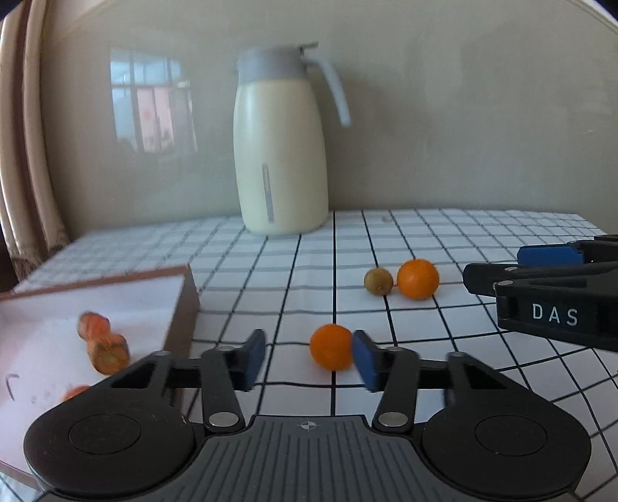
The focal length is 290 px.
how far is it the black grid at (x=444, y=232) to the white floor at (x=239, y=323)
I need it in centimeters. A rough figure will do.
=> I get 31 cm.
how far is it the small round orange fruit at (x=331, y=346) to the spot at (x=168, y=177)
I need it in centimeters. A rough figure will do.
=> I get 48 cm.
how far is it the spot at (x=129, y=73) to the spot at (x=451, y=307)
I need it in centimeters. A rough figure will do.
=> I get 67 cm.
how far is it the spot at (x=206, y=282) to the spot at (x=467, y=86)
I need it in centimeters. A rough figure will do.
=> I get 52 cm.
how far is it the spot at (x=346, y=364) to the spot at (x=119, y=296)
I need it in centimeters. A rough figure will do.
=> I get 23 cm.
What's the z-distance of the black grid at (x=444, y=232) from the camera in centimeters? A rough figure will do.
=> The camera is 39 cm from the black grid at (x=444, y=232).
